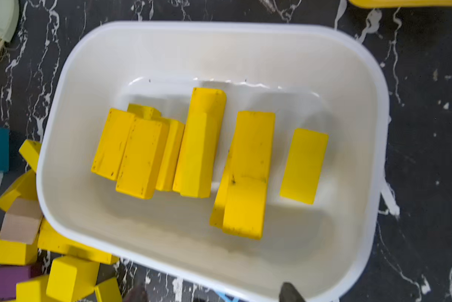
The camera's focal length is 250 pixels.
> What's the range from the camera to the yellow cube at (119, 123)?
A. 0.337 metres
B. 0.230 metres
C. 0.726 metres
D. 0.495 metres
B. 0.230 metres
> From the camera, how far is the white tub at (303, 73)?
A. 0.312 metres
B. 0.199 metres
B. 0.199 metres
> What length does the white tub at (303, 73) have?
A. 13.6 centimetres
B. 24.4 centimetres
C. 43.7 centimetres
B. 24.4 centimetres
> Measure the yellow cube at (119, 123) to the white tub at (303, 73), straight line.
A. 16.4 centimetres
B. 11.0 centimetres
A. 16.4 centimetres
